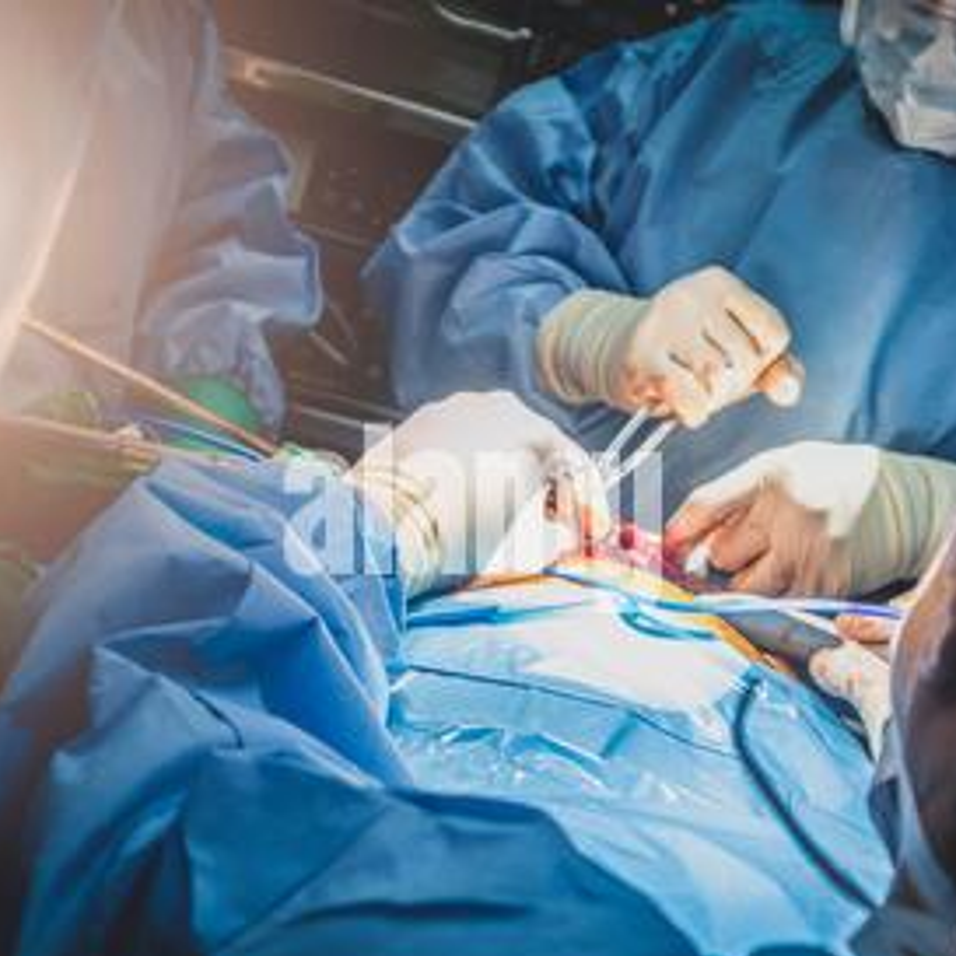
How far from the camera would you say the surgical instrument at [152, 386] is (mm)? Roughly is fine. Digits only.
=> 1051
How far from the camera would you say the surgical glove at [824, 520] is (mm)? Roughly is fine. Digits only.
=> 1151
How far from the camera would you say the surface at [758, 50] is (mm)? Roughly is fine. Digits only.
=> 1426
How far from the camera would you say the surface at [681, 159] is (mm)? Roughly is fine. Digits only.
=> 1430
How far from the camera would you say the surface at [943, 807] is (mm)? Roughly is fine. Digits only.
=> 676
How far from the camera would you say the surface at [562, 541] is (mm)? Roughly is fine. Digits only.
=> 1097
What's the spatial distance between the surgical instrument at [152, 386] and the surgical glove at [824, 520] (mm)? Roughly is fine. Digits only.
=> 475
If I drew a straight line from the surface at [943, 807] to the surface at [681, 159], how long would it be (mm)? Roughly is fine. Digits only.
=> 881
